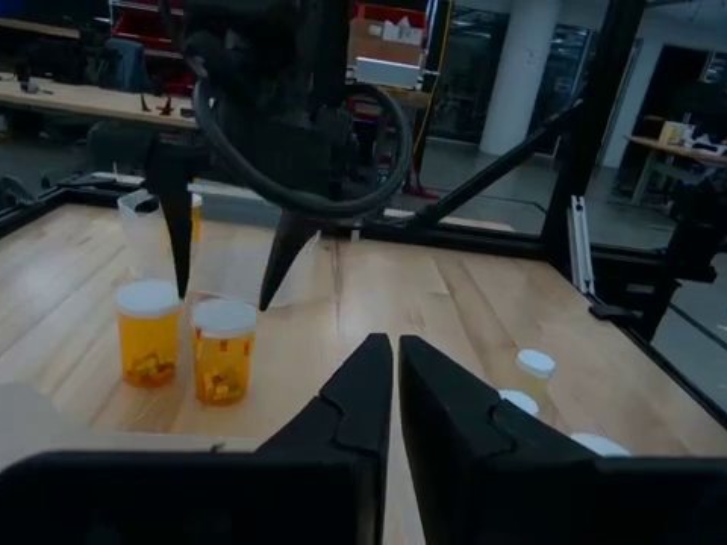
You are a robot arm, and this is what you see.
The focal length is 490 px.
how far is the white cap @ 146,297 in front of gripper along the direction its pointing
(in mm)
Looks like 229 mm.

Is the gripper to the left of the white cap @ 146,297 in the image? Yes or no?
no

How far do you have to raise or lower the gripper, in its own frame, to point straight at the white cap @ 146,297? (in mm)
Shift 78 mm down.

